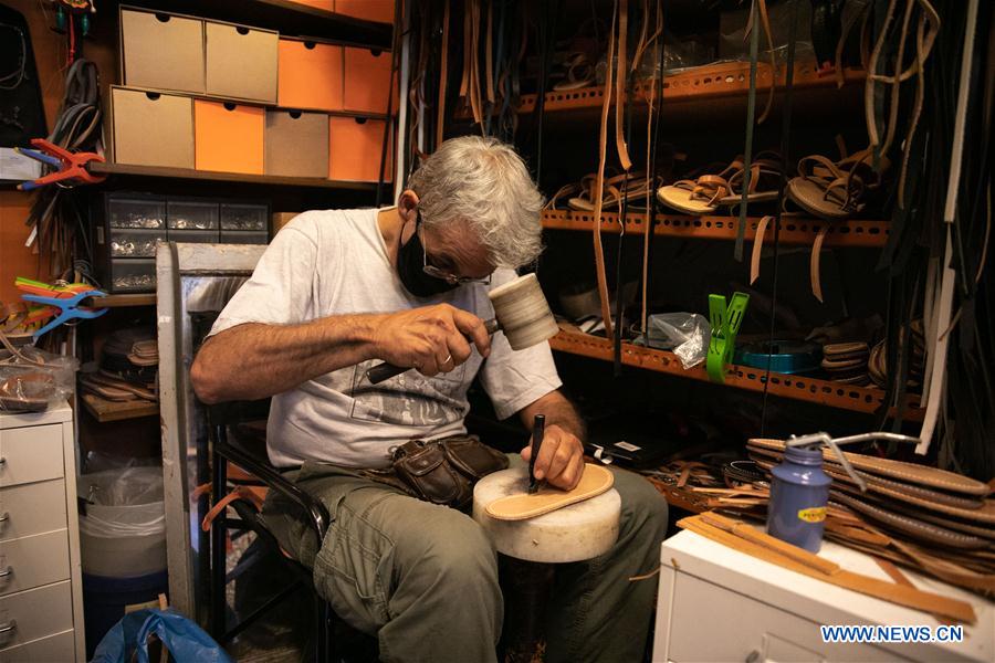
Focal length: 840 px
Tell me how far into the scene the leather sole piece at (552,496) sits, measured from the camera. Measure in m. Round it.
1.40
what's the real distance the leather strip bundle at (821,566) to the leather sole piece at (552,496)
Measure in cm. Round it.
47
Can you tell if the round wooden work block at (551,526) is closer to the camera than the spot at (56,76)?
Yes
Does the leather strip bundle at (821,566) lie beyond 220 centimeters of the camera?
No
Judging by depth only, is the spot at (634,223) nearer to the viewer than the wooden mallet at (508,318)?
No
